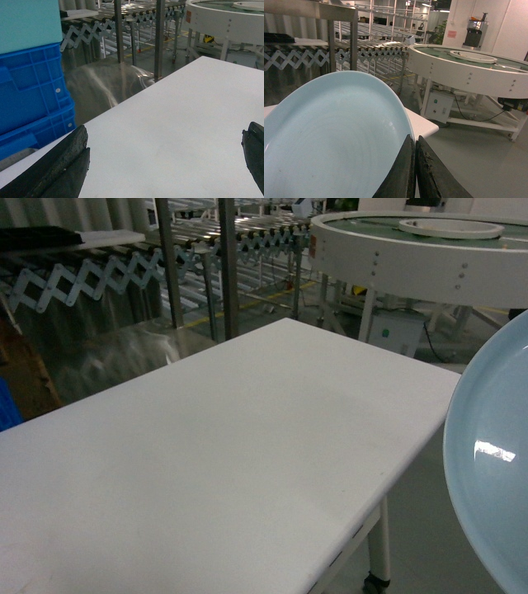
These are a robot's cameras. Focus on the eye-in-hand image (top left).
1. Along the gripper's pointing direction, would the teal box at x=24, y=14 lie beyond a 50 cm advance? (Y/N)
N
2. how far left or right do the fingers have to go to be in line with the teal box at x=24, y=14
Answer in a sentence.
The left-right offset of the teal box at x=24, y=14 with respect to the end effector is 23.4 cm left.
3. For pointing straight at the teal box at x=24, y=14, is the needed shift up or down in the camera frame? Answer in a sentence.
For the jaws to point directly at the teal box at x=24, y=14, the camera frame direction is up.
